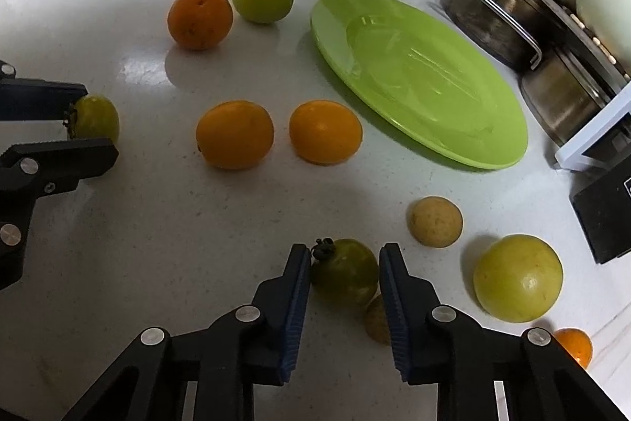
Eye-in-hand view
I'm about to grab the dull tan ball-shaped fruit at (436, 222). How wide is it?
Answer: 0.032m
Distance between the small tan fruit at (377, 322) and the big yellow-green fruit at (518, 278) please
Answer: 0.076m
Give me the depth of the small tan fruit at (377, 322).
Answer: 0.131m
